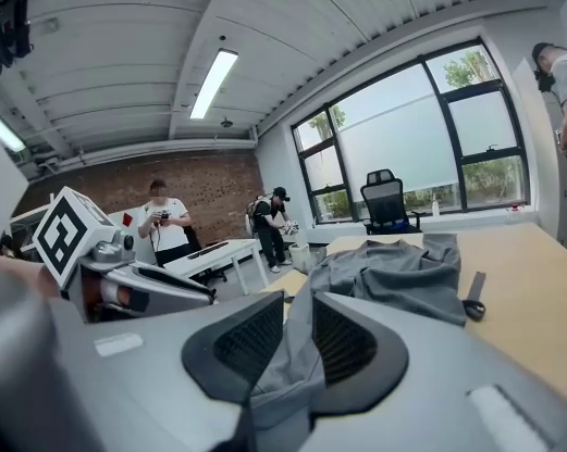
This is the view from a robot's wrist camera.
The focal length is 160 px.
> Which is nearer to the camera, would you say: the surface at (241, 289) or the surface at (212, 252)?
The surface at (212, 252).
> How far is the surface at (160, 142) from me, looking through this camera? Say it as you would aloud.
Two hundred nineteen centimetres.
> Camera-to-surface at (428, 170) range? Say it as you would aloud.
One hundred fifty-nine centimetres.
> please estimate depth for the surface at (175, 229)
Say it as you would aloud.
One hundred sixty-seven centimetres.
> Camera distance of the surface at (285, 256)? Say it as you would aloud.
Three hundred three centimetres.
> Compute the depth of the surface at (350, 147) in camera coordinates. Say it as you would aloud.
Two hundred thirty-five centimetres.
